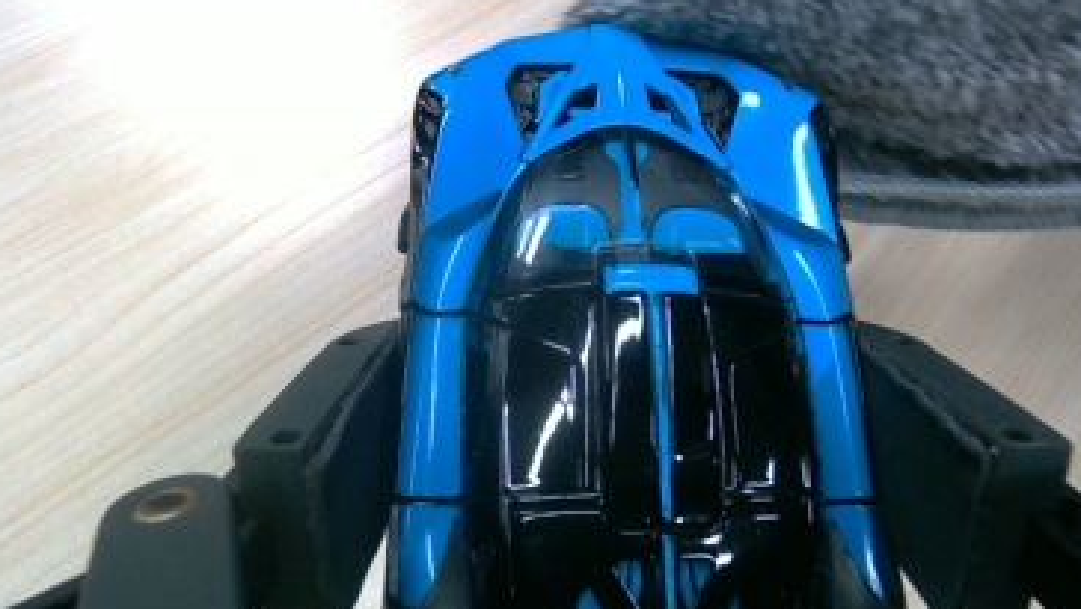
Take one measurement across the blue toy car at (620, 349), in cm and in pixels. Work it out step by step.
Actual size ≈ 5.7 cm
Edges: (405, 349), (853, 349)
Apparent size = 853 − 405 = 448 px
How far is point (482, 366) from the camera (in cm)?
8.0
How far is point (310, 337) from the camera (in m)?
0.195
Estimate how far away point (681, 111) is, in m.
0.092
